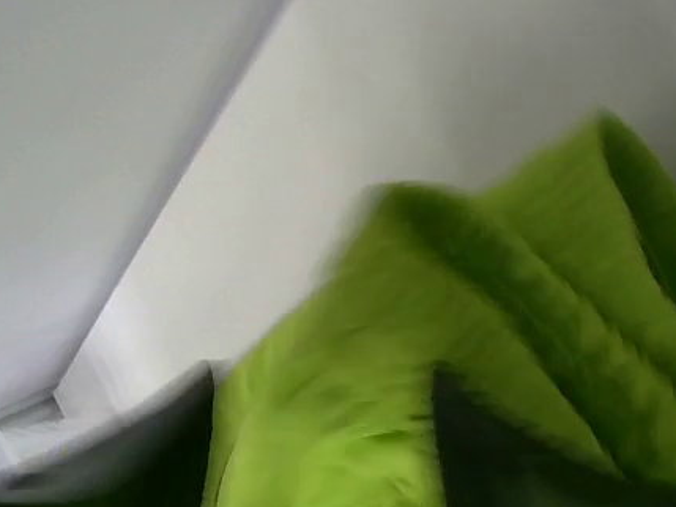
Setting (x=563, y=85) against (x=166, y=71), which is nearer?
(x=563, y=85)

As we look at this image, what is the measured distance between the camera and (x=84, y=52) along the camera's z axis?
269mm

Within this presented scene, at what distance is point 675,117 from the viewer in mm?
137

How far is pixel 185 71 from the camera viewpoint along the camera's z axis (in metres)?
0.290

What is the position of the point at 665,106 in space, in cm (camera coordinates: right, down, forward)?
(7.2, -3.2, 13.8)

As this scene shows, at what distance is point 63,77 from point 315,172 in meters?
0.135

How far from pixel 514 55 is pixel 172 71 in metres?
0.180

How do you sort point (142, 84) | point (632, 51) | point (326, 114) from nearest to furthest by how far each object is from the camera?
point (632, 51)
point (326, 114)
point (142, 84)

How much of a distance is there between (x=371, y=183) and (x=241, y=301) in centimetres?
10.6

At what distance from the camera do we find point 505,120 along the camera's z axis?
16.8 cm

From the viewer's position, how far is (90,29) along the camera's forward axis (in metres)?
0.258

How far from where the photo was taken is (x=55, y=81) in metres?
0.277

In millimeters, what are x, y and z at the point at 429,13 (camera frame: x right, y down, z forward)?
(25, -66, 175)

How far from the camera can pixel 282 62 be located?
0.728 feet

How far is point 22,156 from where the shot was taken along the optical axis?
31.5 centimetres

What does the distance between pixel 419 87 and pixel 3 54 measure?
17.3 cm

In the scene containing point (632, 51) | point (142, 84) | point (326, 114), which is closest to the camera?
point (632, 51)

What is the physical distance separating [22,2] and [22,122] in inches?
3.05

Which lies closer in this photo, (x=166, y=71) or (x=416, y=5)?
(x=416, y=5)

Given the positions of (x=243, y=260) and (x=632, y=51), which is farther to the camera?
(x=243, y=260)

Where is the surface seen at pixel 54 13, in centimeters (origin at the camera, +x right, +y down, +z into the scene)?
(-11.0, -9.3, 24.1)

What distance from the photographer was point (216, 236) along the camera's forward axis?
0.945 ft

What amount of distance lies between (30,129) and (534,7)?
0.245m
